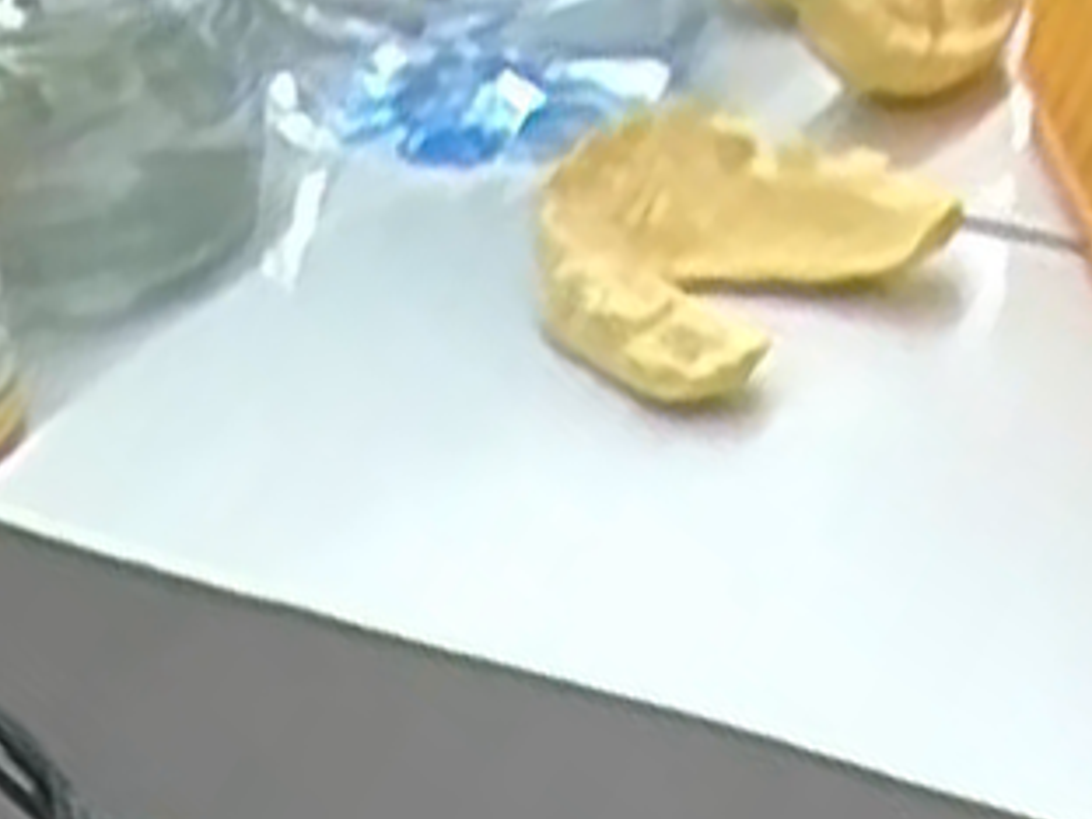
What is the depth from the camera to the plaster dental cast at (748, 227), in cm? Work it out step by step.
Edges: (534, 216), (962, 216)
Physical span across the line of sight: about 6.1 cm
Span in pixels = 962 - 534 = 428 px
Focal length: about 2750 px
Depth = focal length * physical span / span in pixels = 2750 * 6.1 / 428 = 39.2 cm
